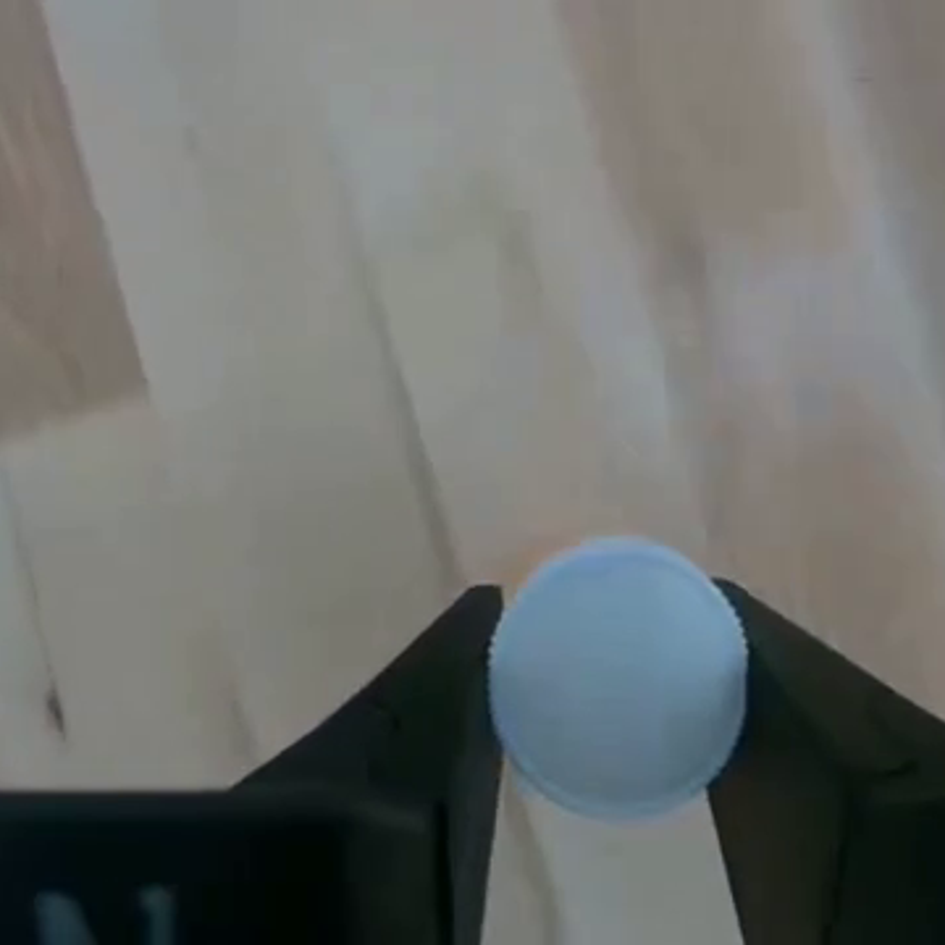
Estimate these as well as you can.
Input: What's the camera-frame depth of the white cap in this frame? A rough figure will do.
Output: 9 cm
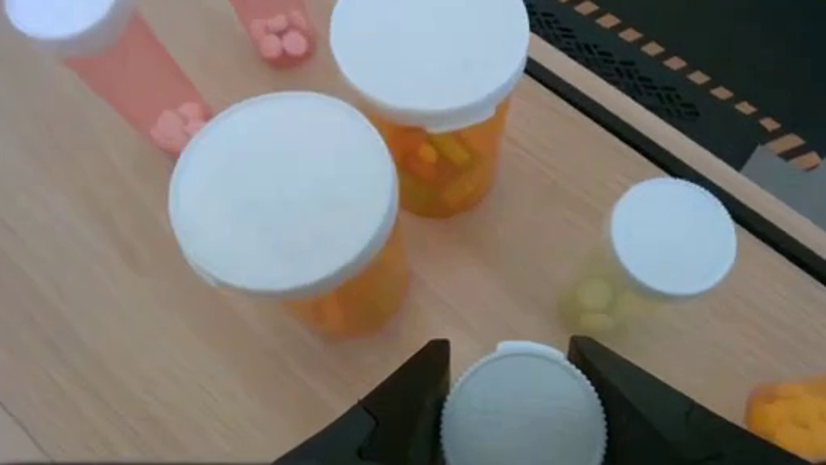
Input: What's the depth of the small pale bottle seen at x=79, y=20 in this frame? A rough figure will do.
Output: 12 cm
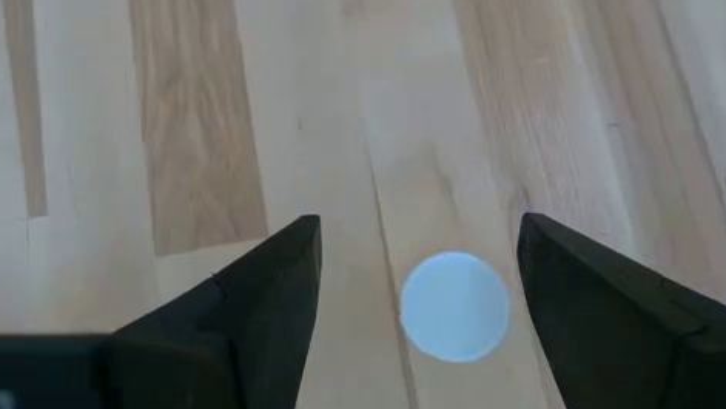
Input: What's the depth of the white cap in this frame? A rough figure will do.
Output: 12 cm
